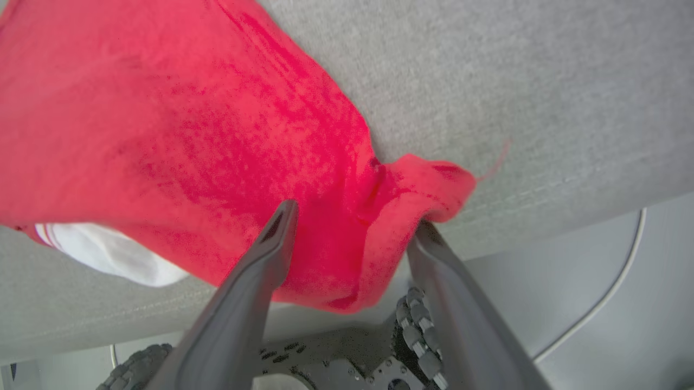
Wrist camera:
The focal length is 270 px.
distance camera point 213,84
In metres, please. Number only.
0.135
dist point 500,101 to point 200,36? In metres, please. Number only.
0.147
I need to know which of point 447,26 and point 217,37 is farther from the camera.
point 217,37
